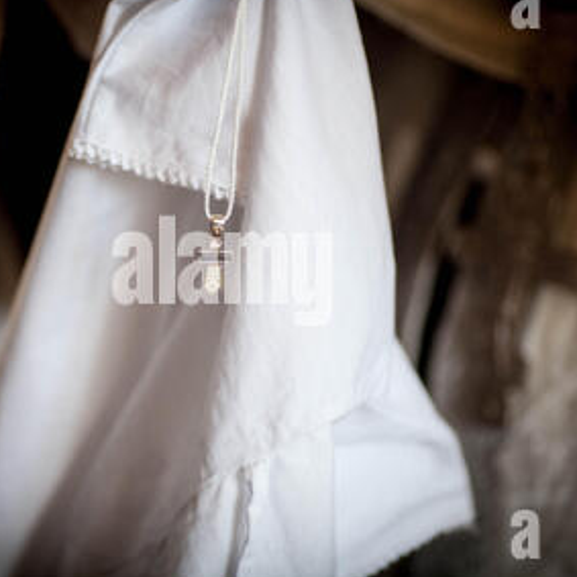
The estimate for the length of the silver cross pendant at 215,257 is 2.9 centimeters.
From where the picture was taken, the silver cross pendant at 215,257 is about 29.2 centimeters away.
